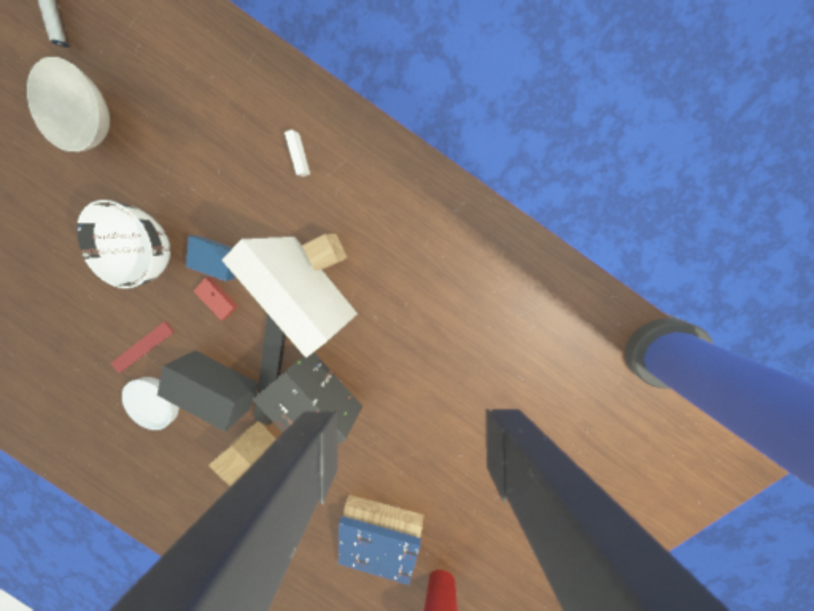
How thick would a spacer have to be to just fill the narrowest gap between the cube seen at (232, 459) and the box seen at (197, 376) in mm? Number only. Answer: 24
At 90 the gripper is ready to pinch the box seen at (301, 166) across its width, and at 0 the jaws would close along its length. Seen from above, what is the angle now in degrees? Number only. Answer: 78
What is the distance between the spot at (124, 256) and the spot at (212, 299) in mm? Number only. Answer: 146
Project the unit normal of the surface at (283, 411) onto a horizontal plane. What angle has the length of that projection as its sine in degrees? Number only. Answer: 0
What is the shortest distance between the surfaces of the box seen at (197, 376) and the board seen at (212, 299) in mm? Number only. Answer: 82
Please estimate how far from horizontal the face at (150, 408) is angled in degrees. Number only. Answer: 0
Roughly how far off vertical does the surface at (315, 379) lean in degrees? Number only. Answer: 0
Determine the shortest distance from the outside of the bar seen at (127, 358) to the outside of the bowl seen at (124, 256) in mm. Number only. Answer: 79
